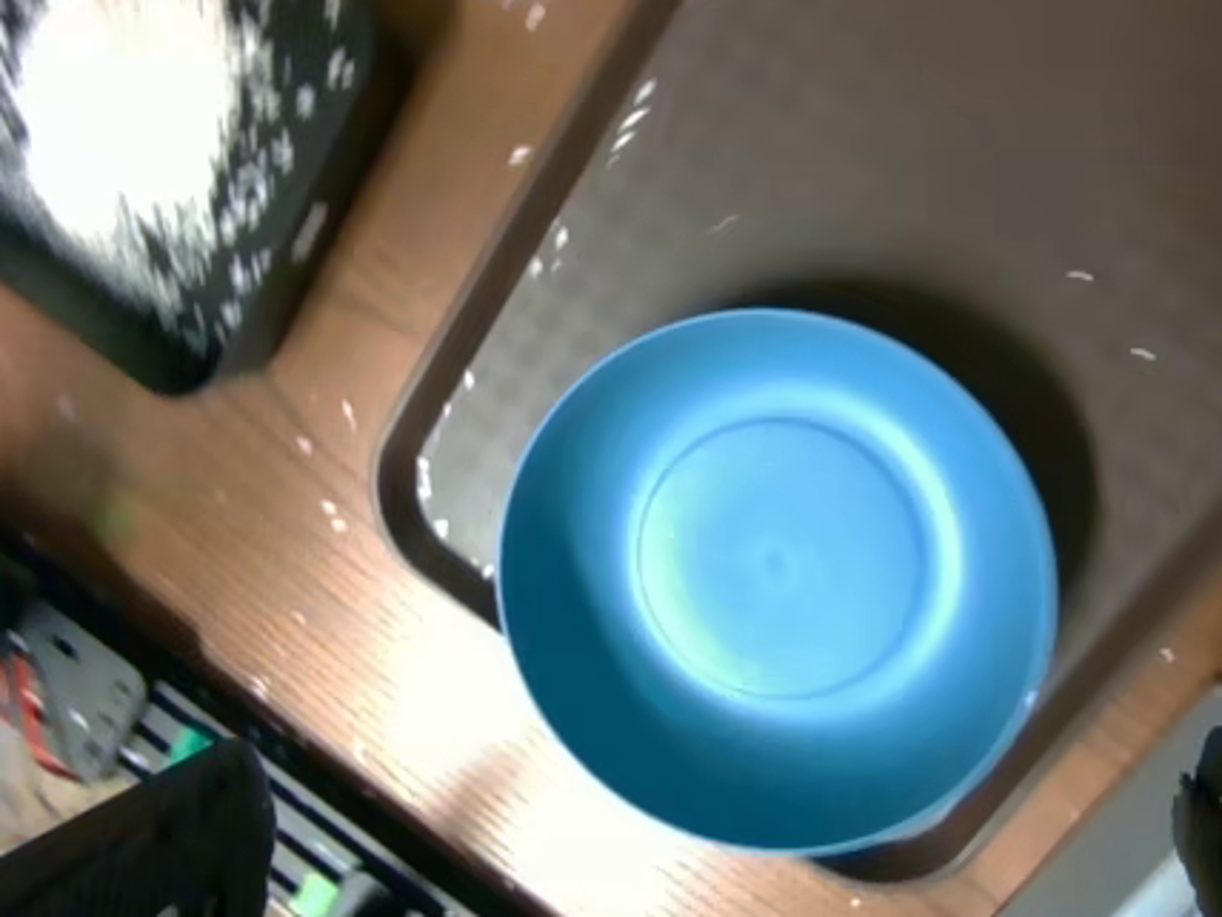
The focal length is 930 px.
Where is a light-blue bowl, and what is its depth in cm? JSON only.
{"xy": [780, 564], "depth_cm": 37.8}
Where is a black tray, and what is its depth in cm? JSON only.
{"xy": [1140, 181], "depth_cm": 33.5}
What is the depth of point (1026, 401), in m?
0.353
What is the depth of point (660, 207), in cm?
37.1
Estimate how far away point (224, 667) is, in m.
0.447
